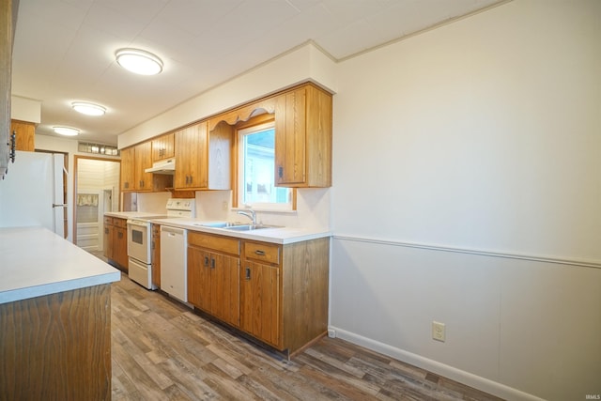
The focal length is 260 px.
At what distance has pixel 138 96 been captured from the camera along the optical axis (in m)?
3.26

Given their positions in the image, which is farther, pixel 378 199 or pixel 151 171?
pixel 151 171

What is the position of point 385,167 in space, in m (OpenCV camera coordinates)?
(0.68, -0.26, 2.08)

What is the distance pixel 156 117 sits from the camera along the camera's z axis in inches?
159

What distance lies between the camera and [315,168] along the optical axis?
2.22m

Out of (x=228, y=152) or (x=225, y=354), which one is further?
(x=228, y=152)

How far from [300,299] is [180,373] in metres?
0.95

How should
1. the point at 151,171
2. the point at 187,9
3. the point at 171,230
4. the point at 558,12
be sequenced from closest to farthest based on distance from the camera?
the point at 558,12 → the point at 187,9 → the point at 171,230 → the point at 151,171

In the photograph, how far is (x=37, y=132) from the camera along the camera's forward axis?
16.5 ft

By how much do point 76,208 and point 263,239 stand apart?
5.52 metres

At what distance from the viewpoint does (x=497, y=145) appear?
164 centimetres

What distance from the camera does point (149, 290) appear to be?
133 inches

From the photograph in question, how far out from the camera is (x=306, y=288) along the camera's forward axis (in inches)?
83.7

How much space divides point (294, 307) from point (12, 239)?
1.99 m

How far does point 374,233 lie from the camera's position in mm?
2141

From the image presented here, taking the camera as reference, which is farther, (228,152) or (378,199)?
(228,152)

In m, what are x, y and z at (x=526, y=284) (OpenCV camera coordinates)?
(1.33, 0.49, 1.55)

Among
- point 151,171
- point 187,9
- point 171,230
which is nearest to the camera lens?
point 187,9

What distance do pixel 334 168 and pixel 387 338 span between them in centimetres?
145

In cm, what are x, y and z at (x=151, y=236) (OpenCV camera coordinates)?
(-188, 45, 331)

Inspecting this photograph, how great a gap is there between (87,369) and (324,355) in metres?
1.56

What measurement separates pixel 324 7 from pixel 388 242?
1718 millimetres

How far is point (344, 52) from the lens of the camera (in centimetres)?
222
